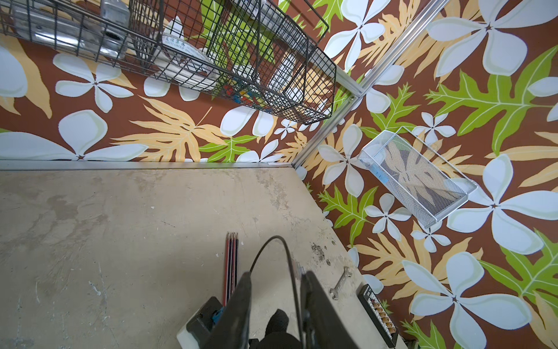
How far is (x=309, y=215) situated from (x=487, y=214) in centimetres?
49.4

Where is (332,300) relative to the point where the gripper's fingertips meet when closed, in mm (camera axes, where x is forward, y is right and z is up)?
(449, 153, -283)

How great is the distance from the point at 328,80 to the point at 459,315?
75.7 cm

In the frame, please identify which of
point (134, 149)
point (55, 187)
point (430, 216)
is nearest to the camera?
point (55, 187)

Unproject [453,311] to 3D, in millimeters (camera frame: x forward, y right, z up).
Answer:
(579, 522, -387)

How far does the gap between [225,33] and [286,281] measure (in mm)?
522

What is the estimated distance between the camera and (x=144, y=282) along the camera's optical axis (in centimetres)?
32.8

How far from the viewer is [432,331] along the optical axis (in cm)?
61.7

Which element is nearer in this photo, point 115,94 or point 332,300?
point 115,94

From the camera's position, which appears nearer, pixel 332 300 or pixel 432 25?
pixel 332 300

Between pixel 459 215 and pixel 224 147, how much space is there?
71.7 cm

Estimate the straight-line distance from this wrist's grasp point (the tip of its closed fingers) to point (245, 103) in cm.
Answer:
28.6

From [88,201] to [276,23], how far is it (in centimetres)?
45.6

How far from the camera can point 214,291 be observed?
38.2 centimetres

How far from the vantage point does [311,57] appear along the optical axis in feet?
1.510

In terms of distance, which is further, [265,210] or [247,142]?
[247,142]

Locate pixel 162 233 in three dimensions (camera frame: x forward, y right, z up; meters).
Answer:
(0.391, -0.229, -0.114)

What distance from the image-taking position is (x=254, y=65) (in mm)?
433

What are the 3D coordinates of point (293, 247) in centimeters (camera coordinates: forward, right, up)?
(57.9, 4.7, -20.9)

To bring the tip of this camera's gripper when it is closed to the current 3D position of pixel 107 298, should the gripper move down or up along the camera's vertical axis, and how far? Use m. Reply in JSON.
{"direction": "down", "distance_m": 0.125}

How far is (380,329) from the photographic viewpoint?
0.574 metres

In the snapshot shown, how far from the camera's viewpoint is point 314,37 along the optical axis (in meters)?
0.464

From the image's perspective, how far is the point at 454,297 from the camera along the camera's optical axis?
576mm

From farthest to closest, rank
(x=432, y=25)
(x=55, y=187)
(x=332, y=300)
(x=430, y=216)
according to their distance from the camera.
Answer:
(x=432, y=25), (x=332, y=300), (x=430, y=216), (x=55, y=187)

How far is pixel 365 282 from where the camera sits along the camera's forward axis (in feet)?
2.235

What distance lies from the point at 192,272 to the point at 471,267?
0.735 meters

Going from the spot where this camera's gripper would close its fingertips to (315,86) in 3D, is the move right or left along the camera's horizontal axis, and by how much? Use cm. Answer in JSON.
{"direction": "right", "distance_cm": 11.6}
